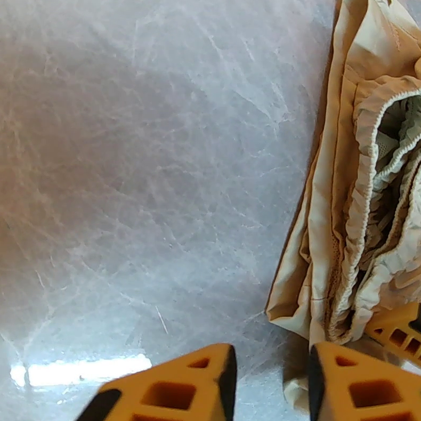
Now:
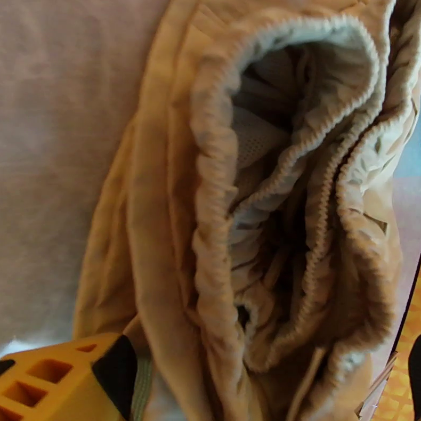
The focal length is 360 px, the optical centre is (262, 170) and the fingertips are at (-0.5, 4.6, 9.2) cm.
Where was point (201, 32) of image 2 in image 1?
[349, 80]
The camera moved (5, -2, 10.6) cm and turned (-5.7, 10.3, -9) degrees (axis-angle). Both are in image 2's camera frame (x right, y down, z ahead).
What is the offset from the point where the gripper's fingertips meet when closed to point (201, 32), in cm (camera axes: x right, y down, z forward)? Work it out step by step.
Match in image 1: (349, 80)
Lens distortion: too large to triangulate
Depth ≈ 12.1 cm
Right of the camera ≈ -2.2 cm
Down from the camera ≈ -5.0 cm
Offset = (right, down, depth) - fingertips = (-2.2, -5.0, 12.1) - (-0.5, 4.6, 9.2) = (-1.7, -9.6, 2.9) cm
Would closing now pinch that exact spot? no
